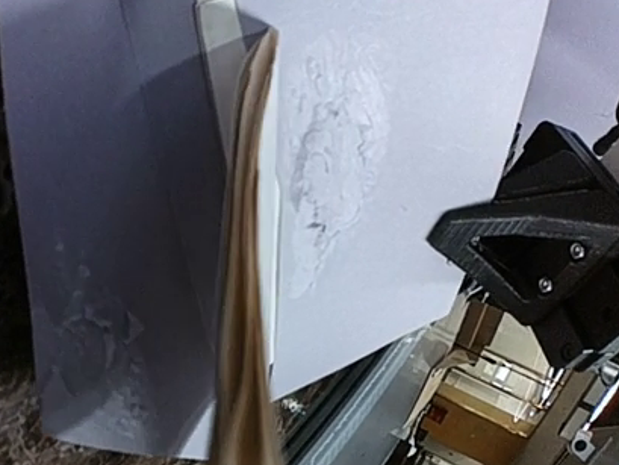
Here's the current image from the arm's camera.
camera depth of point <409, 31> (millimetres): 120
depth at point <439, 444> (millimetres): 5323
z offset point <516, 421> from point <208, 117> (millimetres): 4952
point <97, 88> z distance from camera (millimetres): 83
dist point <409, 31> to point <312, 29> (millimetres): 27
distance from point <208, 117> to point <439, 444> (millimetres): 5910
